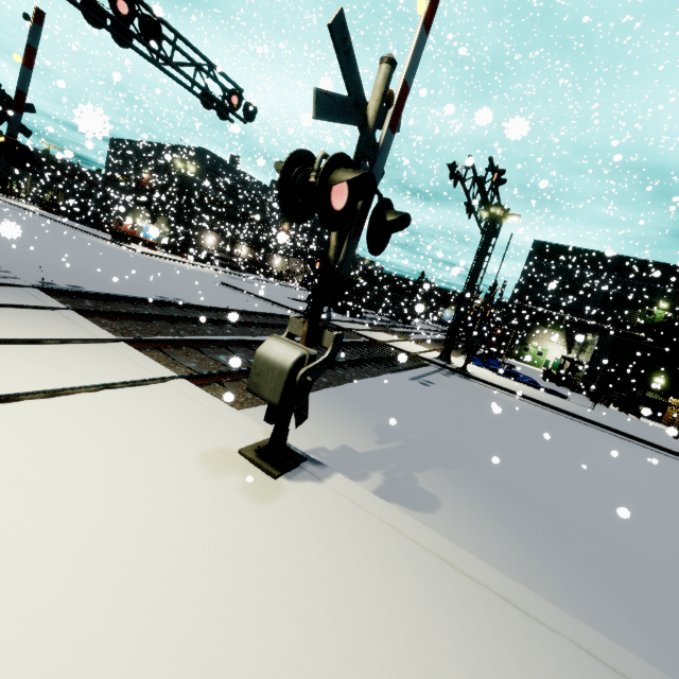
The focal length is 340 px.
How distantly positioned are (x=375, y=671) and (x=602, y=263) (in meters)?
49.1

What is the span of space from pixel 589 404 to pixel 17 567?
27.4 m

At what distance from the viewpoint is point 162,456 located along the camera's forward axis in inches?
158

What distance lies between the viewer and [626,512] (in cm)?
565

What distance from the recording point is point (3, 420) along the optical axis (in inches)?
150

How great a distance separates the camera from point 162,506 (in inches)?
130

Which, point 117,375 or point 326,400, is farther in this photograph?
point 326,400

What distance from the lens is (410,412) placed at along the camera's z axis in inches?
376

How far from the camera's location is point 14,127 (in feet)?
33.0

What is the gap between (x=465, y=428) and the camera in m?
9.64

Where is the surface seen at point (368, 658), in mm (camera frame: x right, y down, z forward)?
(215, 2349, 2502)

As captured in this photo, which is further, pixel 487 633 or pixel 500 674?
pixel 487 633

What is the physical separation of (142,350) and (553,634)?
27.2 ft

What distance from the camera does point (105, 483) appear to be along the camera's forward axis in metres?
3.38

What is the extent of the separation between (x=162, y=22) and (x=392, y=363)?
14.4 m

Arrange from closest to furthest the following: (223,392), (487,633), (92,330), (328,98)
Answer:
(487,633) < (328,98) < (223,392) < (92,330)

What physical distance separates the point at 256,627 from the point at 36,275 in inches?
578

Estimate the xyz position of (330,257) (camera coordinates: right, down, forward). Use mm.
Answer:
(-111, -1012, 4180)

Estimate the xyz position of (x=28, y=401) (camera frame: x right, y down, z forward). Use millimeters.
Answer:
(-3937, 785, 4293)

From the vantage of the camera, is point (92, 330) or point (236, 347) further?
point (236, 347)

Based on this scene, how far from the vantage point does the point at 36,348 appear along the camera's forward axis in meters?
5.85

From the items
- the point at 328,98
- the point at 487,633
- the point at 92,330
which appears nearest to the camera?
the point at 487,633

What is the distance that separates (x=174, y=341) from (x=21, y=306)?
318cm
